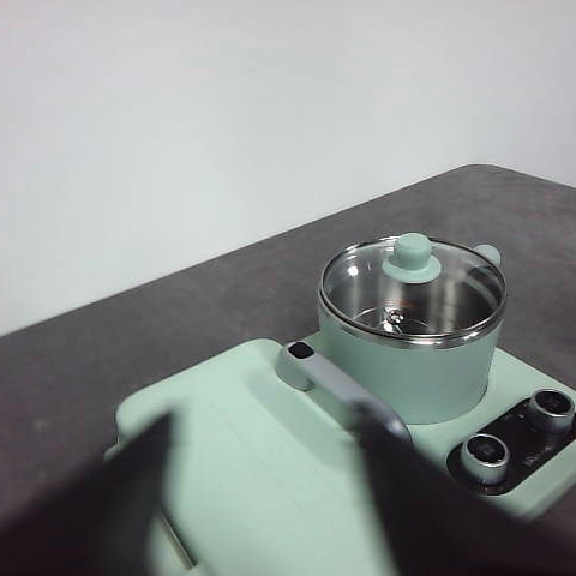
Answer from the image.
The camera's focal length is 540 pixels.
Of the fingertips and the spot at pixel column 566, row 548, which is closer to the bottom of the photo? the spot at pixel column 566, row 548
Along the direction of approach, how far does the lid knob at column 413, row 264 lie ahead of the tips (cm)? 32.4
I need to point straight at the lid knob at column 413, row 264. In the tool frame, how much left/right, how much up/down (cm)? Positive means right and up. (12.1, -6.8)
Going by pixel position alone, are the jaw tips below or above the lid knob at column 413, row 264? below
